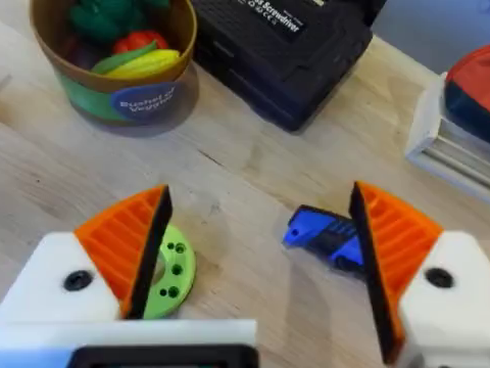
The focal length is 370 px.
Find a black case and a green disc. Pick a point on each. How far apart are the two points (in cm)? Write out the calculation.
Black case: pixel (278, 49), depth ≈ 40.4 cm
Green disc: pixel (172, 287), depth ≈ 32.3 cm
Offset across the image ≈ 25.3 cm
Depth offset = 40.4 − 32.3 = 8.1 cm
Straight-line distance = √(offset across the image² + depth offset²) = √(25.3² + 8.1²) = 26.6 cm
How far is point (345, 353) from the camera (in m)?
0.35
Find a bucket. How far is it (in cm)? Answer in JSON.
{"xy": [114, 101], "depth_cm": 32.8}
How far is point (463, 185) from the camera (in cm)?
46.2
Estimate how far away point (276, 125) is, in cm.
43.8
